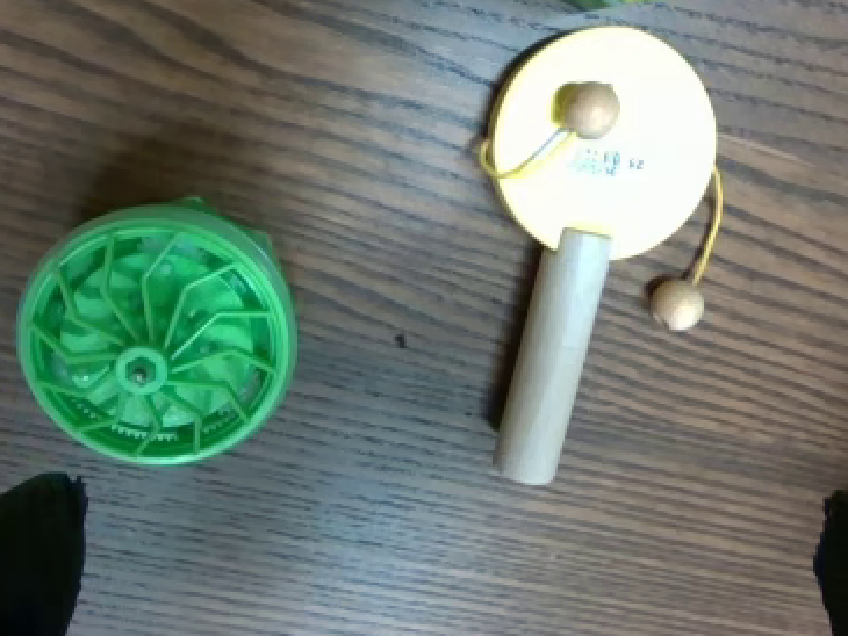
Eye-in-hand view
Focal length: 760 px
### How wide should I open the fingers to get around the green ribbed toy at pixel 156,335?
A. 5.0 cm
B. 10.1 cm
A. 5.0 cm

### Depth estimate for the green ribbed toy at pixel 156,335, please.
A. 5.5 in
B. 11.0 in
A. 5.5 in

